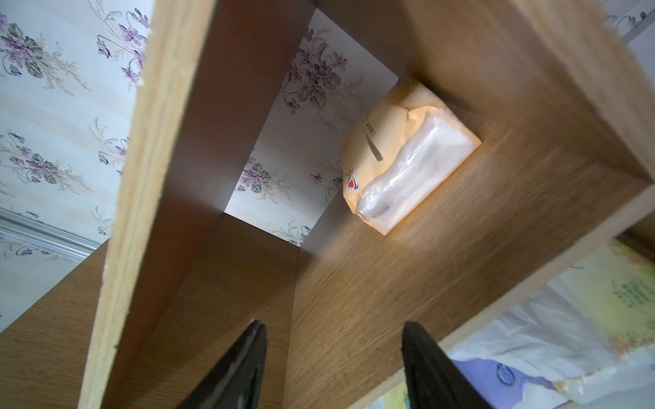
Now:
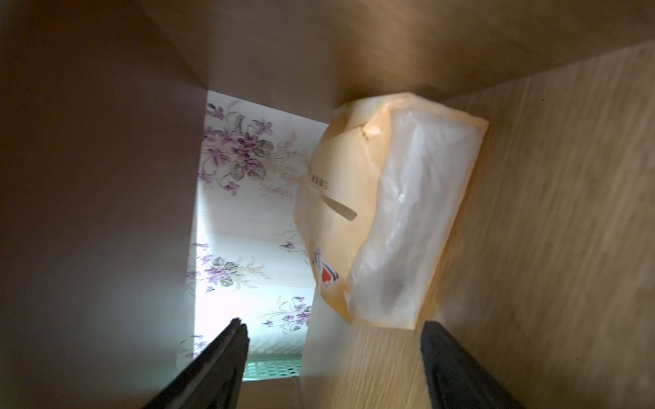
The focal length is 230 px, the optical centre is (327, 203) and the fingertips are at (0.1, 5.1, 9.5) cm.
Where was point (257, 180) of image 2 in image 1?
[316, 107]
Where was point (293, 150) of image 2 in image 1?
[355, 93]
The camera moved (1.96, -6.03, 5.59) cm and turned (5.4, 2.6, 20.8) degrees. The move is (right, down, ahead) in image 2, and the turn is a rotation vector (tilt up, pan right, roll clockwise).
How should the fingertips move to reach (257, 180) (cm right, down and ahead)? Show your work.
In image 1: (316, 107)
Lens distortion: small, but non-square pixels can throw off triangulation
Estimated depth ≈ 32.6 cm
Right of the camera ≈ -10.0 cm
Down from the camera ≈ -3.1 cm
Offset = (right, down, depth) - fingertips = (-10.0, -3.1, 32.6) - (0.1, 5.1, 9.5) = (-10.1, -8.2, 23.1) cm
Is that point where the fingertips would close? no
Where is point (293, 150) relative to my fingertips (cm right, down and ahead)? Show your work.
In image 1: (355, 93)
Lens distortion: small, but non-square pixels can throw off triangulation
Estimated depth ≈ 31.4 cm
Right of the camera ≈ -4.7 cm
Down from the camera ≈ -6.7 cm
Offset = (right, down, depth) - fingertips = (-4.7, -6.7, 31.4) - (0.1, 5.1, 9.5) = (-4.8, -11.8, 21.9) cm
Is that point where the fingertips would close? no
